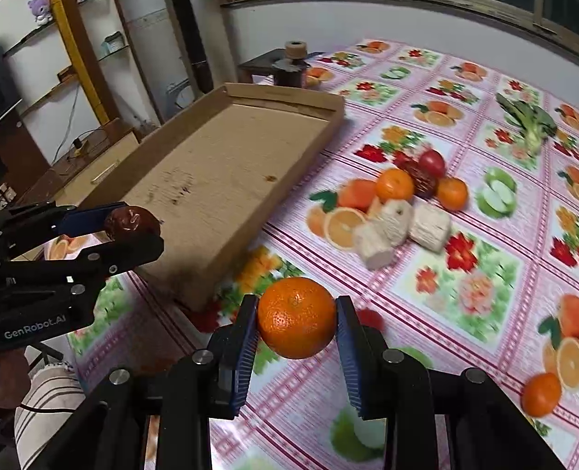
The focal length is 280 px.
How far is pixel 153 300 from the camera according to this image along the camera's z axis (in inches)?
8.75

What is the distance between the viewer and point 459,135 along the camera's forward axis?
0.312 metres

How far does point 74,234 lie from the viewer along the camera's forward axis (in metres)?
0.157

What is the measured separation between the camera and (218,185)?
0.298m

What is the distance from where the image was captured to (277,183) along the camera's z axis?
0.241m

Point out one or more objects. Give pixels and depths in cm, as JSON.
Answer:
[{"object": "orange", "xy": [297, 318], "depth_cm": 10.2}, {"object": "desk", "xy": [495, 282], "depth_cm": 18.9}]

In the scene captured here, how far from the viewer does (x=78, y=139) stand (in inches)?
56.49

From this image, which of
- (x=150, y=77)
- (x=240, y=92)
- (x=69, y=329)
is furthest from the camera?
(x=150, y=77)

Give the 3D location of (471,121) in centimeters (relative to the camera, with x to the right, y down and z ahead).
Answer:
(27.0, -16.8, 33.4)

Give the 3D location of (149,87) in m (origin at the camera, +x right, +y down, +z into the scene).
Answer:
(-1.056, -1.102, 1.741)

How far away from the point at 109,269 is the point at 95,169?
5.794 feet

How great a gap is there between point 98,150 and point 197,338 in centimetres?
179.7

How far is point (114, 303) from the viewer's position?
0.726 ft

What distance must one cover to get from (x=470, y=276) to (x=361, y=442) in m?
0.154

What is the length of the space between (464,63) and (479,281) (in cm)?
54.8

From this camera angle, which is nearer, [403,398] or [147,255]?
[403,398]

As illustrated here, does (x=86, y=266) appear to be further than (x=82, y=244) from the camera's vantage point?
No

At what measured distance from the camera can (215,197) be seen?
286 mm
